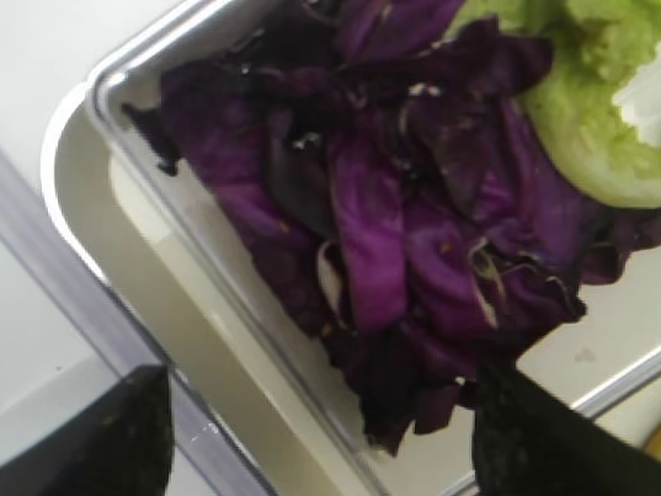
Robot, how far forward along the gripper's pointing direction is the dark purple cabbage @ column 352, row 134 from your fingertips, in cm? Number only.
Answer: 5.3
